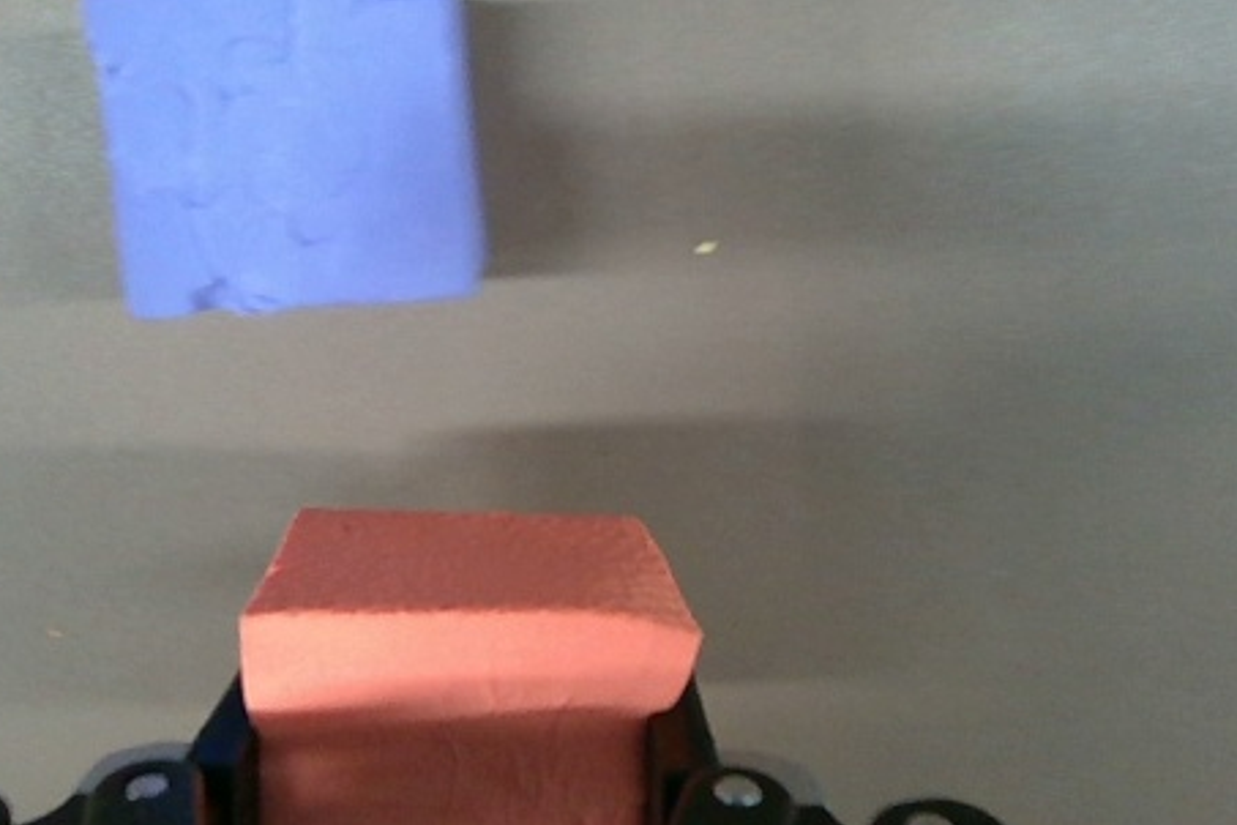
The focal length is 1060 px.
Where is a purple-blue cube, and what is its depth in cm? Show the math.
Pixel: (288, 107)
Opposite edges: (109, 153), (470, 117)
Apparent span = √((470 - 109)² + (153 - 117)²) = 363 px
True span ≈ 6.1 cm
Distance from the camera = focal length × true span / apparent span = 1060 × 6.1 / 363 = 17.8 cm
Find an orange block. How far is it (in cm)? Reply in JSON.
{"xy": [457, 673], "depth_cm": 13.5}
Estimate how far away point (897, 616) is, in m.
0.261
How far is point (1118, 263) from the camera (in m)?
0.245
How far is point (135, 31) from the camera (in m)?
0.173
